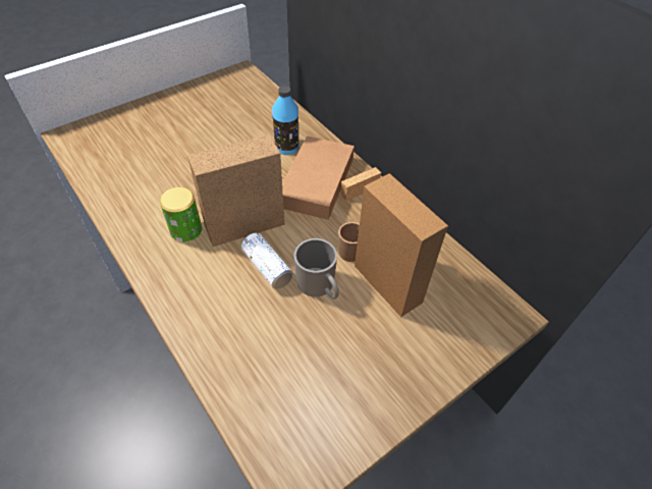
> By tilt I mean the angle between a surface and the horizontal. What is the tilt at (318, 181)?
0 deg
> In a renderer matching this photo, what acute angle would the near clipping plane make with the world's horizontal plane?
39 deg
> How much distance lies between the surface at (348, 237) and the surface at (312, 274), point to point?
18 cm
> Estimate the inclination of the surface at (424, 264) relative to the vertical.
0 deg
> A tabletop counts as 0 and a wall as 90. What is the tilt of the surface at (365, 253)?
90 deg
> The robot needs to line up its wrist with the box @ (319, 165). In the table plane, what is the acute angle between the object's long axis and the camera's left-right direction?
73 deg
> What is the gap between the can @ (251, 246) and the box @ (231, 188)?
3 cm
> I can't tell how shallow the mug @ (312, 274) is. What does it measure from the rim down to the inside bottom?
9 cm
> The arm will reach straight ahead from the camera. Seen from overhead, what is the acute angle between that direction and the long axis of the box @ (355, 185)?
56 deg
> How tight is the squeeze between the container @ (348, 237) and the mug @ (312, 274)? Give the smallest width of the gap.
4 cm
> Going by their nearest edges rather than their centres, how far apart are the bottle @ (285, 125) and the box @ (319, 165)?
2 cm
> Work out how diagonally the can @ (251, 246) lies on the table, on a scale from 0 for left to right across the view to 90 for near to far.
54 deg
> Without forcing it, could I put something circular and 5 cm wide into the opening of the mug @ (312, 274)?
Yes
